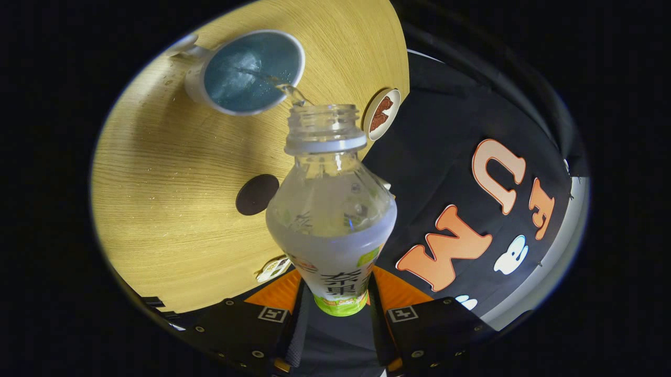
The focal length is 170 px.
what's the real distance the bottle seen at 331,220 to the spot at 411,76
1017mm
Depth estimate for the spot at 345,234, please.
64mm
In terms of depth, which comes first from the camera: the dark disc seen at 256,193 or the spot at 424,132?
the dark disc seen at 256,193
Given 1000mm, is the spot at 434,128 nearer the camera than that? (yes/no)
yes
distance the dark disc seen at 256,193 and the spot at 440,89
954mm
